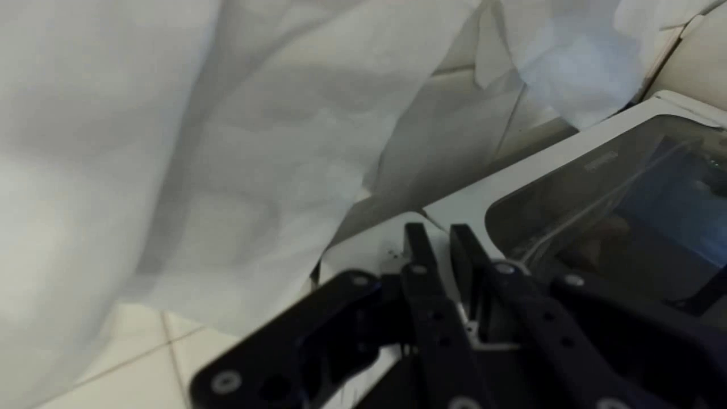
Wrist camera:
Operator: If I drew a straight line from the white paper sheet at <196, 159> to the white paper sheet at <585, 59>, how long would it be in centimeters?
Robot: about 17.0 cm
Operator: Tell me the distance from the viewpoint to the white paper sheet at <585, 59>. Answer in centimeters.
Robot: about 18.7 cm
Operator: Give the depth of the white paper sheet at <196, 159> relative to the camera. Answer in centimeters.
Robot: about 13.7 cm
